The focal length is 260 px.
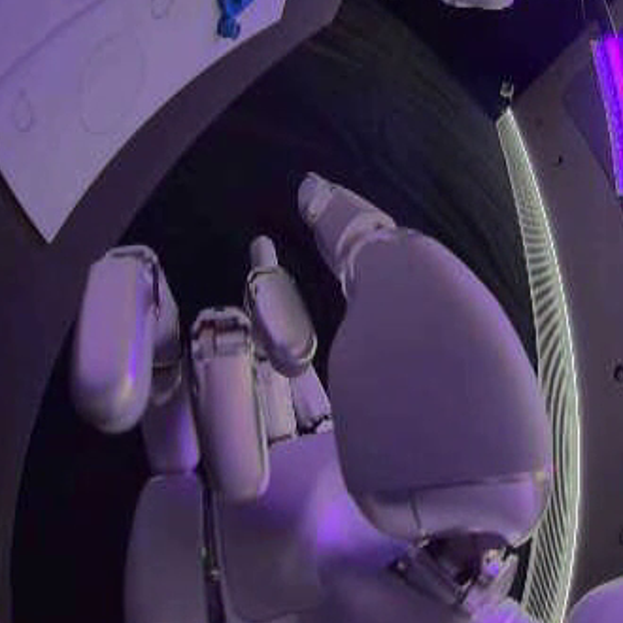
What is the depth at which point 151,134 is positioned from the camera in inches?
8.33

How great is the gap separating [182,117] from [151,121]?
0.057 meters

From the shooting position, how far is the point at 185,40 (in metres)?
0.164

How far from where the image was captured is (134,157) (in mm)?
203

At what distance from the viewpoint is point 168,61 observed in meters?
0.163

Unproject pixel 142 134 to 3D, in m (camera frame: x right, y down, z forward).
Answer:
(-0.170, -0.132, 0.196)

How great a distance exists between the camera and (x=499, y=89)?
1.886 m

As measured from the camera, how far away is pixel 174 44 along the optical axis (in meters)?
0.155

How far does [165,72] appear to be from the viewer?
16.8cm

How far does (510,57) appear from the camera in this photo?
158.8 cm

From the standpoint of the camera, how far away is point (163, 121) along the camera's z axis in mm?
217

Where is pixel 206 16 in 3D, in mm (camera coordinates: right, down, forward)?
(-107, -217, 164)

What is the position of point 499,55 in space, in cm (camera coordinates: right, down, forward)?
(193.3, -213.9, 163.1)
